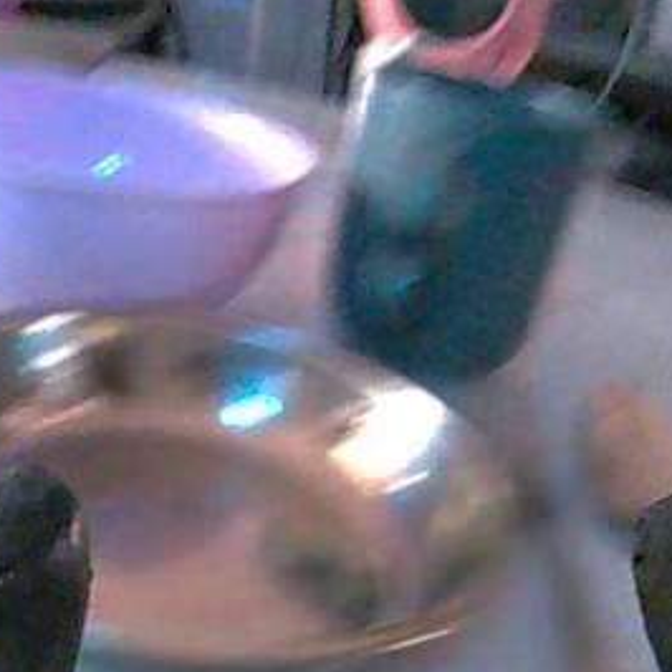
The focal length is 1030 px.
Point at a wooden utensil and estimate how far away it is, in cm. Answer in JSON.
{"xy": [637, 453], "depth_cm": 31.9}
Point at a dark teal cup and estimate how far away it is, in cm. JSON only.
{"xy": [450, 210], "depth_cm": 30.1}
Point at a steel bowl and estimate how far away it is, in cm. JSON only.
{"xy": [210, 493], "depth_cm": 24.9}
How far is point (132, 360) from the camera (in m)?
0.256
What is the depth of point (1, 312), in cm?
27.1
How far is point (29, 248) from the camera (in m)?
0.252
